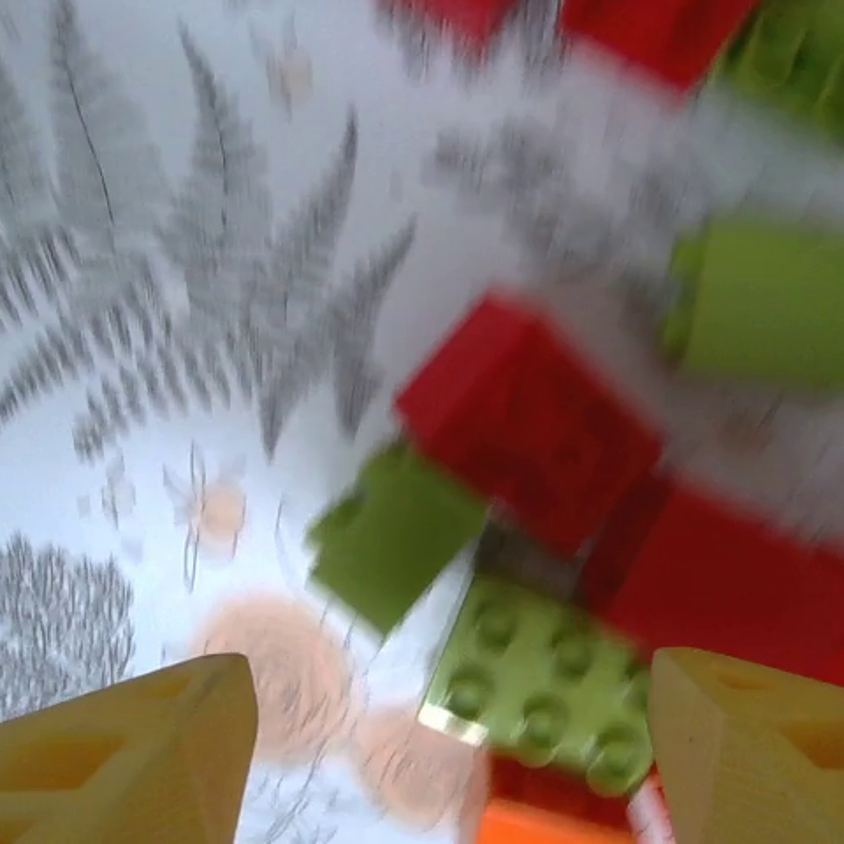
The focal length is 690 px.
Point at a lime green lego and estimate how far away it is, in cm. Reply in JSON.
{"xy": [535, 681], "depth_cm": 13.7}
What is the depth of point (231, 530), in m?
0.16
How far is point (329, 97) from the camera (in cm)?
15.3
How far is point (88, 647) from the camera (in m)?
0.16
